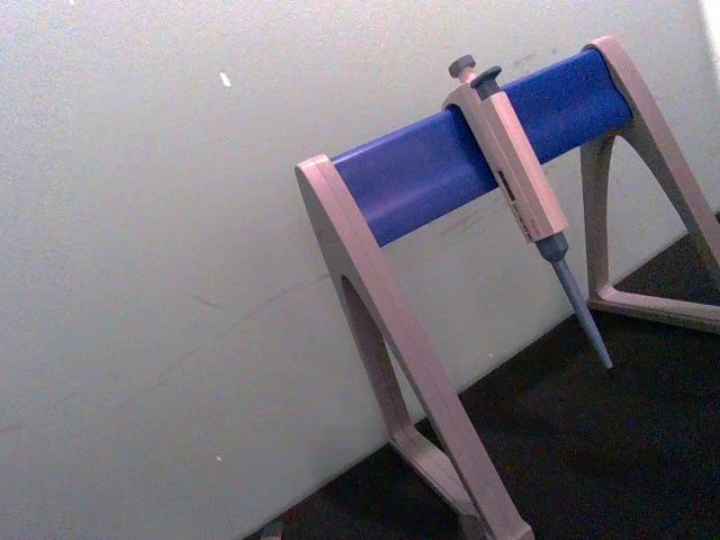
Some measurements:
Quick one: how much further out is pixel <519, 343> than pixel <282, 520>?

about 0.138 meters

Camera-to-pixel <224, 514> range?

about 0.396 meters

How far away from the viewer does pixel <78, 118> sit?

about 0.312 meters

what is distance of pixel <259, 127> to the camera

about 0.355 meters

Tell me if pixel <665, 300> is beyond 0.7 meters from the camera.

no

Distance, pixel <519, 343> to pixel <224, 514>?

about 0.329 meters

